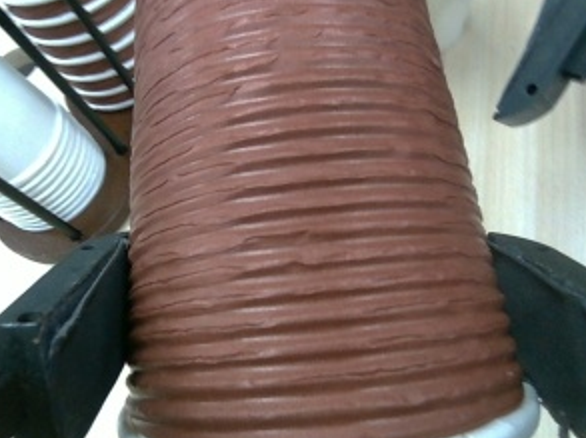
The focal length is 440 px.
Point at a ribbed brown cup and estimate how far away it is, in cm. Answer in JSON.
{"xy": [323, 345], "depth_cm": 5.8}
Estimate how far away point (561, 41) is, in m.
0.114
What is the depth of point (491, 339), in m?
0.065
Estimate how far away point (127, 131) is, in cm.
29.6
